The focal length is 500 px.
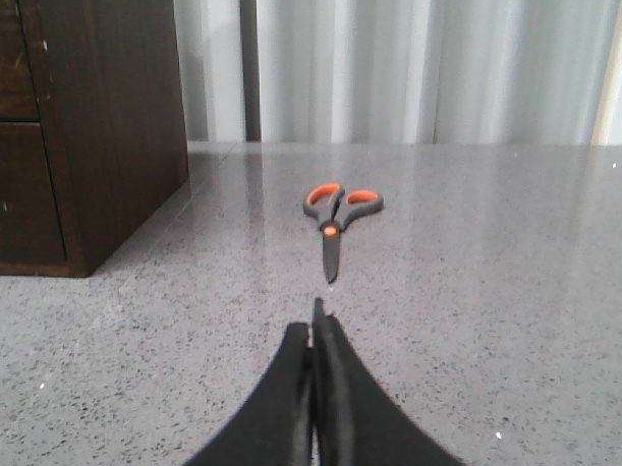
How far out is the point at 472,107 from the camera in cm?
75.3

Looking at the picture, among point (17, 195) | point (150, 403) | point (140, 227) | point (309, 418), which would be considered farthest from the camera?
point (140, 227)

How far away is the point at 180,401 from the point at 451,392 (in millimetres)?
135

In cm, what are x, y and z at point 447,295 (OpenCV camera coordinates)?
(9.3, 4.3, 34.6)

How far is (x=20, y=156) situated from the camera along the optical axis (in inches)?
12.72

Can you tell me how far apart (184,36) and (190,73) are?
0.053 m

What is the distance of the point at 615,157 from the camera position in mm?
694

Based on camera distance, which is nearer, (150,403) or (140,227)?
(150,403)

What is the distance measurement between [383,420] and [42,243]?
340 mm

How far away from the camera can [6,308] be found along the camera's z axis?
12.81 inches

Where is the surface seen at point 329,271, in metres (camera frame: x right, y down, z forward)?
(0.014, 0.028, 0.373)

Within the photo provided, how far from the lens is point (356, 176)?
24.07 inches

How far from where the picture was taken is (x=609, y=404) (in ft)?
0.821

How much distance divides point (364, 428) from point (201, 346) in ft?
0.761

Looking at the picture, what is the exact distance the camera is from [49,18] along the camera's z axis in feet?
0.999

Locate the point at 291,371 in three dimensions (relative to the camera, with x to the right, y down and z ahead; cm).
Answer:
(-0.3, 2.4, 8.9)

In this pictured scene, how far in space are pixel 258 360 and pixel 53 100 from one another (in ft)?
0.673

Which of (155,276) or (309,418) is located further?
(155,276)

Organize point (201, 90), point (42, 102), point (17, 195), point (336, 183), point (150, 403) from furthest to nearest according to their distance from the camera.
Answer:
point (201, 90), point (336, 183), point (17, 195), point (42, 102), point (150, 403)

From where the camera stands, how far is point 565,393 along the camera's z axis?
25.8 cm

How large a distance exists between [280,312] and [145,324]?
3.29 inches

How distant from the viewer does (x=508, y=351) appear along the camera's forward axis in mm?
288

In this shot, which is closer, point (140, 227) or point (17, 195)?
point (17, 195)
